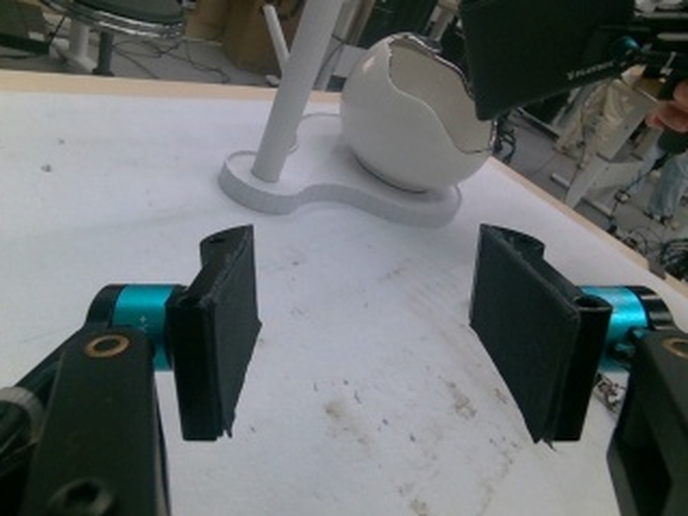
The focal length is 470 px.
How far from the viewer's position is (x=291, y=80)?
0.929 ft

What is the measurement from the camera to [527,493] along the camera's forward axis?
216 mm

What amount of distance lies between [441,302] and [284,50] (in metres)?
0.192

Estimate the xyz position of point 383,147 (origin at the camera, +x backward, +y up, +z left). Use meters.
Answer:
(-0.362, 0.086, -0.030)

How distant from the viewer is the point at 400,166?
0.369 m

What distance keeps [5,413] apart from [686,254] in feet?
10.460

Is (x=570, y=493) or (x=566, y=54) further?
(x=566, y=54)

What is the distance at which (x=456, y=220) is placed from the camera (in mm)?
433

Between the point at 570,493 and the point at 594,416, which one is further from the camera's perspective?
the point at 594,416

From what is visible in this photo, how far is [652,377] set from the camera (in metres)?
0.065

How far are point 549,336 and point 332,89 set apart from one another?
246.0 cm

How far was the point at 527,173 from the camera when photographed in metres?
3.096

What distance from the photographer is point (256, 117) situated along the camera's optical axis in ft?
1.422

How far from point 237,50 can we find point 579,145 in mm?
2782

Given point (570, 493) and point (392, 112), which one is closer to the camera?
point (570, 493)

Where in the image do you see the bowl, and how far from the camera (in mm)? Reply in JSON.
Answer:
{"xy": [407, 106], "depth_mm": 337}

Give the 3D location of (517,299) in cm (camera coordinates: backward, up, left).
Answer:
(-9.1, -0.8, -3.3)

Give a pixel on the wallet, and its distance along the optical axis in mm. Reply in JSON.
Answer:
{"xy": [542, 50], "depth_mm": 336}

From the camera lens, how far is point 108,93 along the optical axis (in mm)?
353
